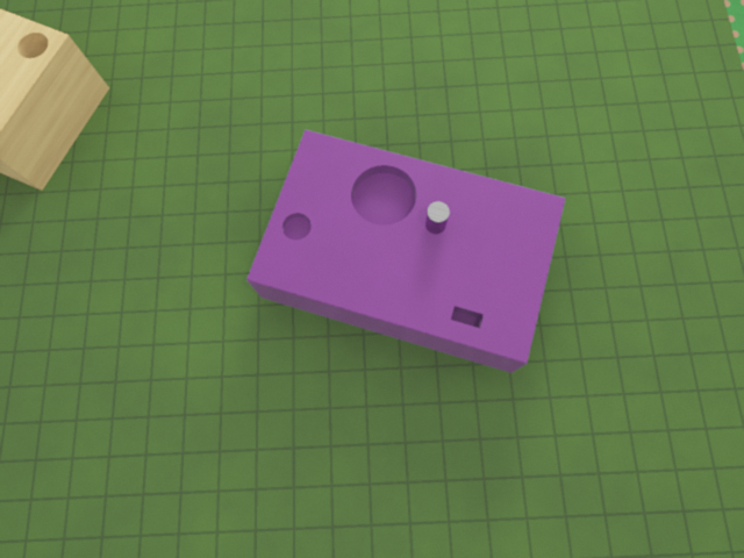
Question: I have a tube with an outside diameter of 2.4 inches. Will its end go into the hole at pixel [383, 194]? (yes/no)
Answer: no

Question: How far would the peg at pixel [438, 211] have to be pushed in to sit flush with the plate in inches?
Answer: 0.7 inches

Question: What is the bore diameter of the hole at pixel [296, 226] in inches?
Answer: 0.7 inches

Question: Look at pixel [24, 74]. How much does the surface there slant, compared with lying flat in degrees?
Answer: 0°

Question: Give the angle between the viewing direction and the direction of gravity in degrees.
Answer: 17°

